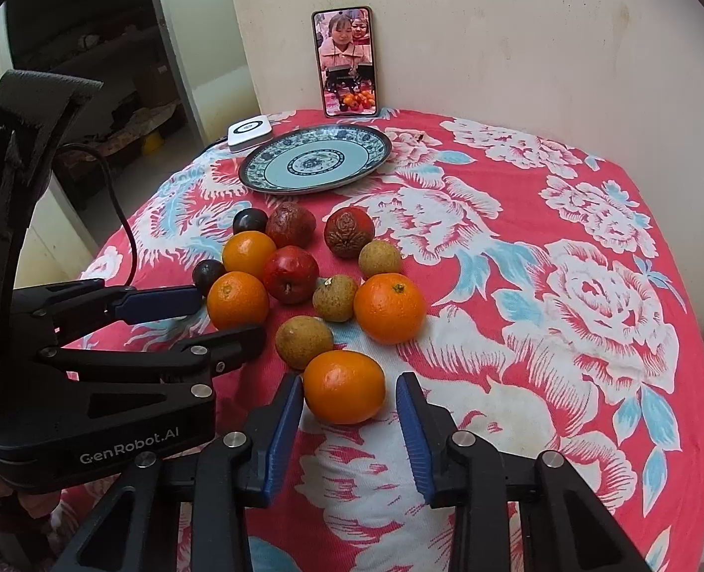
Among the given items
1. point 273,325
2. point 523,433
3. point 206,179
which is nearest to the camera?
point 523,433

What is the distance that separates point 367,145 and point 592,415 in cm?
29.7

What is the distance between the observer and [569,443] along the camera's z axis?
0.10 metres

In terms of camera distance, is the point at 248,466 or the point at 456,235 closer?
the point at 248,466

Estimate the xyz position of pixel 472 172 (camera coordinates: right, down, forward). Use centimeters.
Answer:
(11.1, -10.5, 25.3)

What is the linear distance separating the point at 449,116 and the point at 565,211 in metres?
0.22

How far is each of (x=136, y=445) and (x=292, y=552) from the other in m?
0.08

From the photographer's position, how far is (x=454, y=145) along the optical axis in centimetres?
29.4

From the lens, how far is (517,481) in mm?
60

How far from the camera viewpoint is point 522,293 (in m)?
0.16

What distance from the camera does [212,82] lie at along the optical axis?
1.17 meters

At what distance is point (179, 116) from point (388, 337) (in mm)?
3285

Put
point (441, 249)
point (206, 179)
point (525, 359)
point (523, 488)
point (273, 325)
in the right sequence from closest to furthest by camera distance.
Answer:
point (523, 488)
point (525, 359)
point (273, 325)
point (441, 249)
point (206, 179)

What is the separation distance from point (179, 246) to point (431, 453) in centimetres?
24.3

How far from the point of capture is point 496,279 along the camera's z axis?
16.9 cm

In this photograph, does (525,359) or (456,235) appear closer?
(525,359)

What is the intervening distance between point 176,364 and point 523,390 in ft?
0.49

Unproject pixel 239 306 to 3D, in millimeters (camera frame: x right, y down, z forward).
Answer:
(-57, 10, 148)

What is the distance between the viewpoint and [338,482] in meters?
0.11

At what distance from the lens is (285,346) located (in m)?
0.13

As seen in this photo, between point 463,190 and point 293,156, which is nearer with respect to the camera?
point 463,190

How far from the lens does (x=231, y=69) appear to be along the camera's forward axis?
48.25 inches

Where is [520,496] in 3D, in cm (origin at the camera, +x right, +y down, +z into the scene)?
(4.5, 5.5, 5.8)
